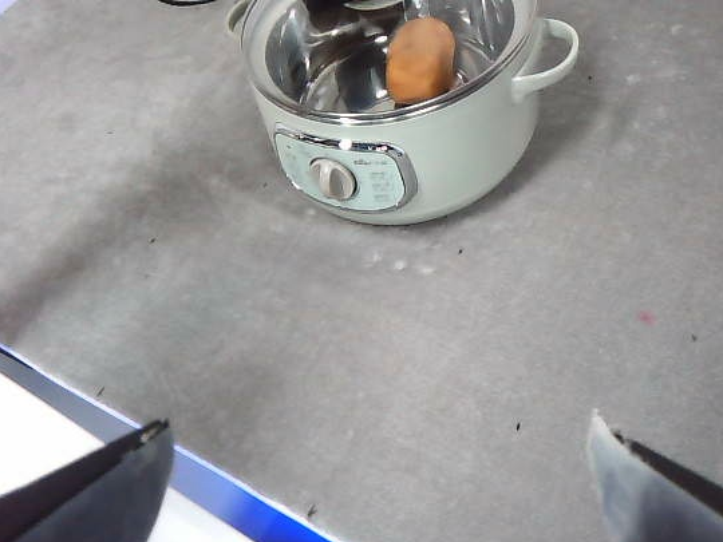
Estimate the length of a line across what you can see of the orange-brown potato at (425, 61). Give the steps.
True size: about 5.8 cm
Endpoints: (387, 61), (454, 61)
Size in the image = 454 - 387 = 67 px
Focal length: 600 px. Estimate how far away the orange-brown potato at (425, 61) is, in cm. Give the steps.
Depth = focal length * true size / size in the image = 600 * 5.8 / 67 = 51.9 cm
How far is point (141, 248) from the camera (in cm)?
58.4
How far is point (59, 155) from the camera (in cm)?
66.7
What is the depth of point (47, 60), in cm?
76.1
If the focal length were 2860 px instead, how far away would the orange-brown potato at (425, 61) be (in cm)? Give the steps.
Depth = focal length * true size / size in the image = 2860 * 5.8 / 67 = 247.6 cm
